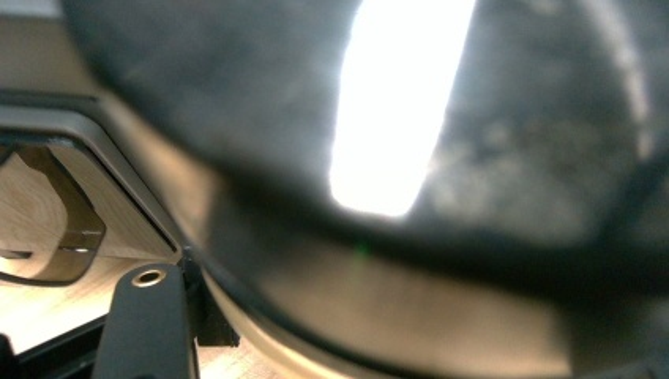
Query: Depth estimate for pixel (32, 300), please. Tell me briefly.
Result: 0.140 metres, roughly.
